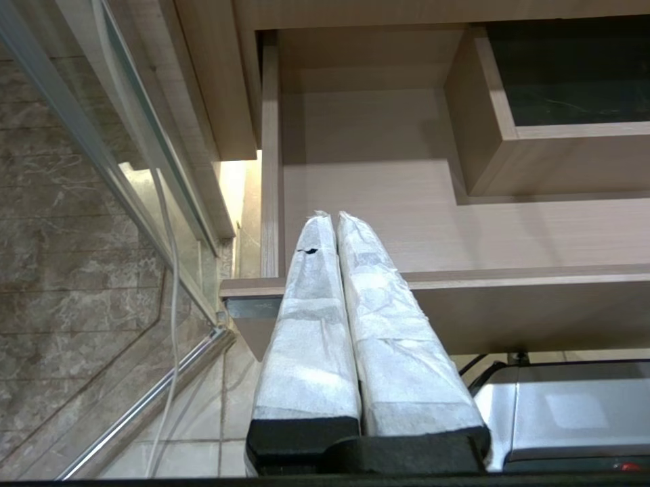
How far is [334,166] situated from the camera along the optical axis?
0.587 metres

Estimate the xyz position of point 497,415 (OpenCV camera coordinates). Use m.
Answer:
(0.183, 0.185, 0.475)

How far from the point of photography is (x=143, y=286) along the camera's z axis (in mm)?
721

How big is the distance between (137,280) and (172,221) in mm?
289

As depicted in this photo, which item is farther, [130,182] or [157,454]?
[157,454]

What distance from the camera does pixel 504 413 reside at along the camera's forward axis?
0.476 meters

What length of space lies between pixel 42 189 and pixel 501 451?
85.4 cm

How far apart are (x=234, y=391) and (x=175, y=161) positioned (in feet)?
1.200

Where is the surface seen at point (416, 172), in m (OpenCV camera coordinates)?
(0.118, -0.093, 0.587)

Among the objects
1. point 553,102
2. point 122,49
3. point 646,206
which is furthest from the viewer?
point 553,102

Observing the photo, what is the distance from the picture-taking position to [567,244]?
55.0cm

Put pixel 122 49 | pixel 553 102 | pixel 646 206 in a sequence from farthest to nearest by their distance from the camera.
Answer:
pixel 553 102, pixel 646 206, pixel 122 49

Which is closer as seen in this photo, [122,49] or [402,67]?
[122,49]

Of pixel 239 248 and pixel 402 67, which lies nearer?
pixel 402 67

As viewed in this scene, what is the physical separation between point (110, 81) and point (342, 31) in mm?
321

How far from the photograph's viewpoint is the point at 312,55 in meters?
0.579

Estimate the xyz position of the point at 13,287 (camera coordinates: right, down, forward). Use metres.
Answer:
(-0.530, 0.075, 0.696)

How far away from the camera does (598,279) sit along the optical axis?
350mm

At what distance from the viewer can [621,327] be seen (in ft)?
1.515

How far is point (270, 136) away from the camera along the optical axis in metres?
0.475

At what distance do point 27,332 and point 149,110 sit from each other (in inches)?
18.47

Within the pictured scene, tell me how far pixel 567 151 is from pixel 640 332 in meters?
0.210

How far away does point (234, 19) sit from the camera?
1.491 ft
